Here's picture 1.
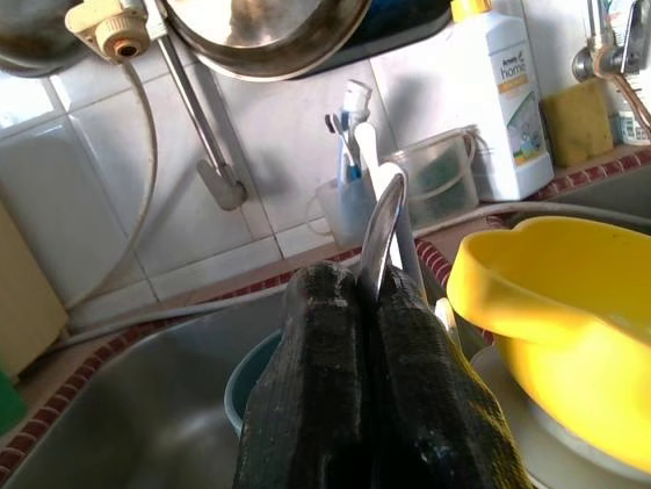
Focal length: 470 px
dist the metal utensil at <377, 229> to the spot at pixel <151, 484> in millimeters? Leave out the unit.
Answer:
541
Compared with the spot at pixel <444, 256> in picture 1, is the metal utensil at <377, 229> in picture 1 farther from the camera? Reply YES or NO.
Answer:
NO.
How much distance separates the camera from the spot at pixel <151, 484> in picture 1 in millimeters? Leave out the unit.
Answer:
513
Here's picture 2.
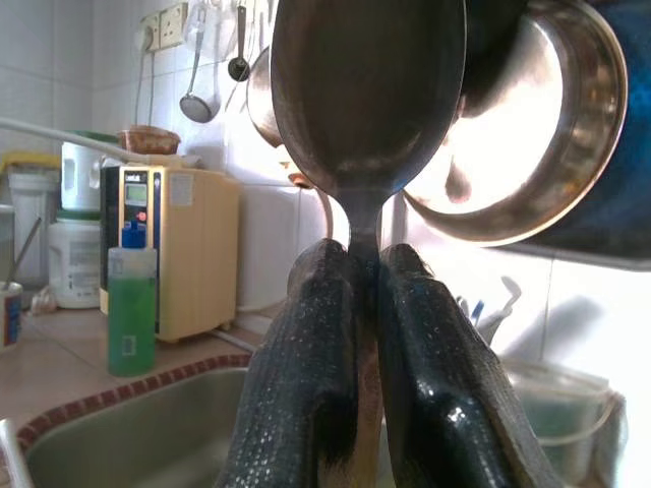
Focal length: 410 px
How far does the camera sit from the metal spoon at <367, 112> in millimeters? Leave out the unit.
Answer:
112
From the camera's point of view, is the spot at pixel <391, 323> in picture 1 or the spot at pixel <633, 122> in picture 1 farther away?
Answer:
spot at pixel <633, 122> in picture 1
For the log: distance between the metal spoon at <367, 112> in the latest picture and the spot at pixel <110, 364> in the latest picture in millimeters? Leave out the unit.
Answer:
575
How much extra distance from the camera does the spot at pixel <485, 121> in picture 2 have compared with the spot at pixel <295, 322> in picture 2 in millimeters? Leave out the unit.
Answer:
359
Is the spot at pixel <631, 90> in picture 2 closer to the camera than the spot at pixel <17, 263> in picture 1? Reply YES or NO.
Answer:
YES.
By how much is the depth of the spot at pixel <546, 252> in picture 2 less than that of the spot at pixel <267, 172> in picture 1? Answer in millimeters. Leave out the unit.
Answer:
157
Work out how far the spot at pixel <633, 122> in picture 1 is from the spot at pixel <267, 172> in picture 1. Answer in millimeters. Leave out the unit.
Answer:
453
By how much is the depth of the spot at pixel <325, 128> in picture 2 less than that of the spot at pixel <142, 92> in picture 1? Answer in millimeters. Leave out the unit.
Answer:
364
